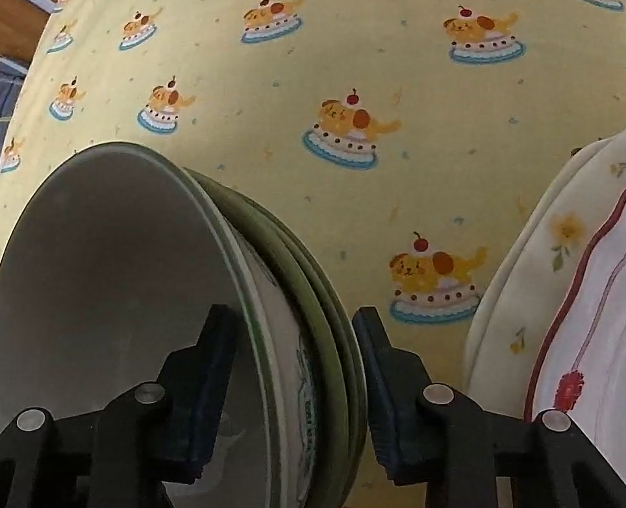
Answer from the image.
* **depth at the spot at pixel (x=518, y=436):** 7.2cm
* **the spot at pixel (x=609, y=31) depth from viewpoint:** 13.2cm
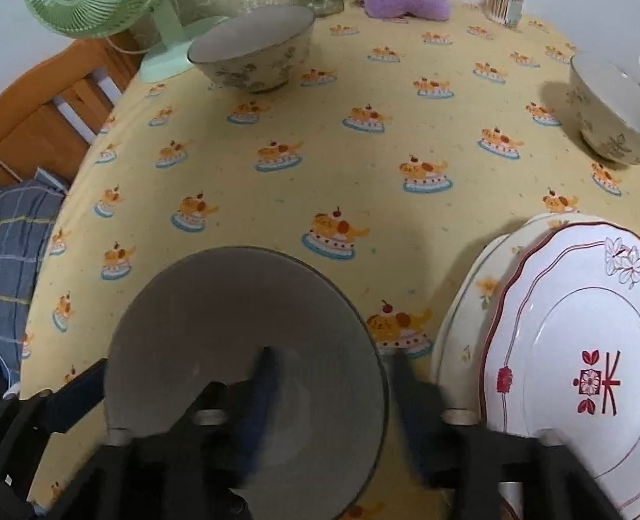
* **depth at the spot at pixel (x=170, y=260):** 22.2cm
* **the spot at pixel (x=203, y=277) depth from viewpoint:** 13.3cm
